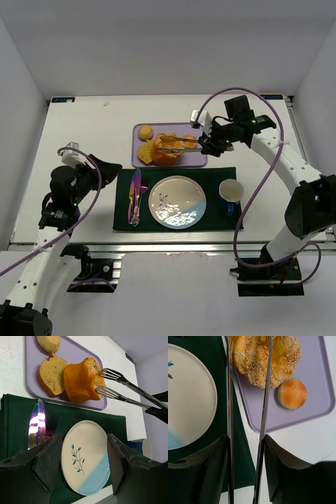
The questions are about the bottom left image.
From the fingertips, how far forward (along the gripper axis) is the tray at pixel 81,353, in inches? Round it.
16
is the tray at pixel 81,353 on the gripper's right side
no
